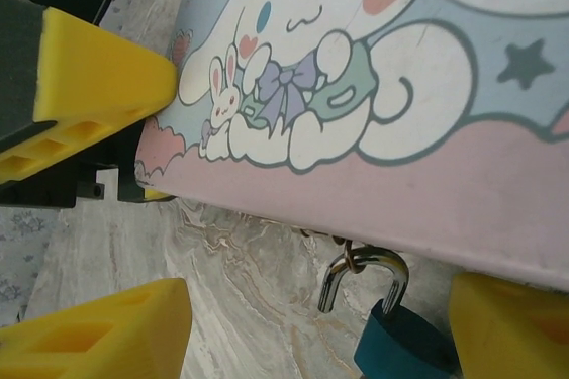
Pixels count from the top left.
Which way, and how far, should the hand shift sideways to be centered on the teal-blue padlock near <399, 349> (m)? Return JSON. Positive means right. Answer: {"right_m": 0.020}
